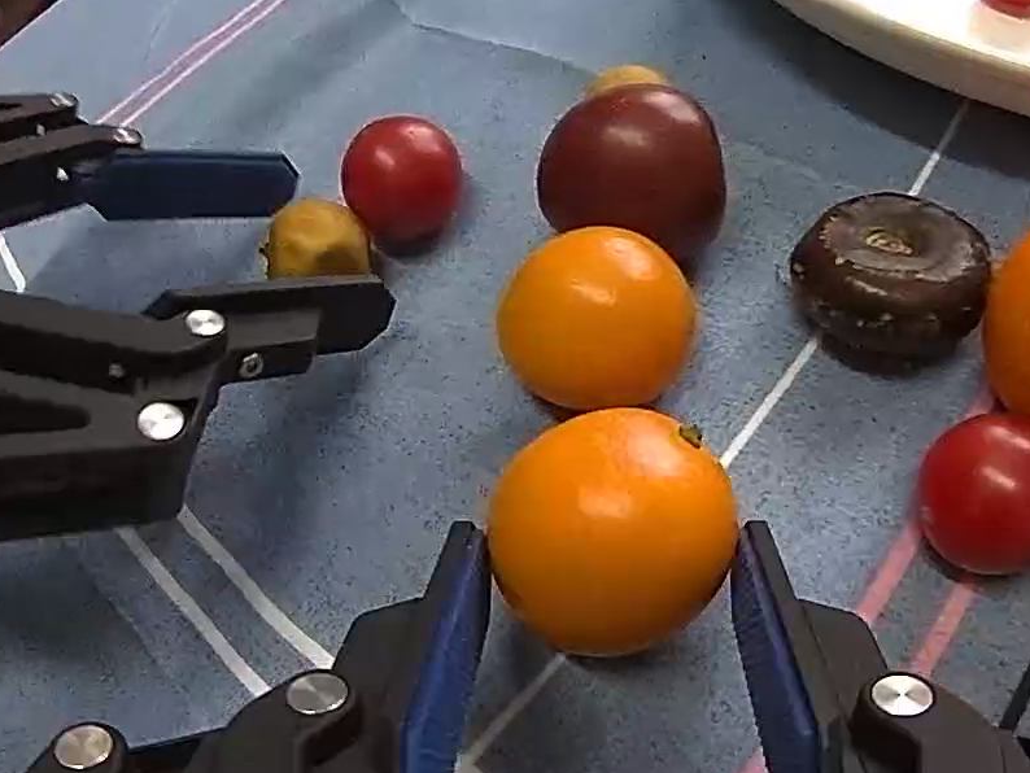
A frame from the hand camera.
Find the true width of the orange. Around 37 millimeters, I'd say.
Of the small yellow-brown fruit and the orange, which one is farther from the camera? Looks like the small yellow-brown fruit.
